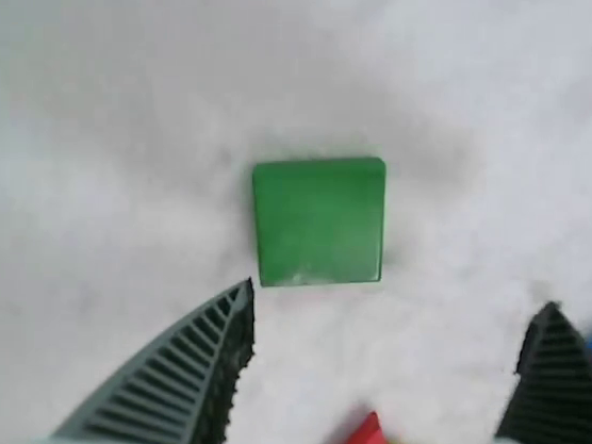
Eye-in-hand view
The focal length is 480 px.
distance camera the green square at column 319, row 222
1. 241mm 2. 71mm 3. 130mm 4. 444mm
3.
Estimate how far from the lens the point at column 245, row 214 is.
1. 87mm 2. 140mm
2.
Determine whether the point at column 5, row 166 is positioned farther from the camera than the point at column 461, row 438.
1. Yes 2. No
2.
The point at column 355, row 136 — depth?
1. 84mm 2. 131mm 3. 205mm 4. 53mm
2.
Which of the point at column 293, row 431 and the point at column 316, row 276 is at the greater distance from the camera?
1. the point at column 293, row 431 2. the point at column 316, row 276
1.
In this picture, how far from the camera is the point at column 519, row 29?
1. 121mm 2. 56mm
1.
